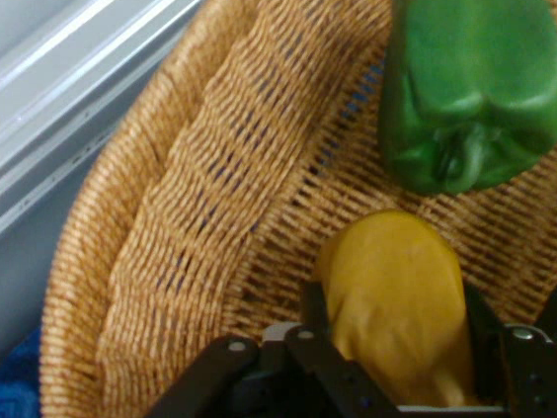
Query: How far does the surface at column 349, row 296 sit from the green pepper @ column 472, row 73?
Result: 10.6 centimetres.
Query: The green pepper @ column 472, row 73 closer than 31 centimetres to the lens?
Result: Yes.
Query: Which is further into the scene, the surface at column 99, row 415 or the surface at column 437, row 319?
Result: The surface at column 99, row 415.
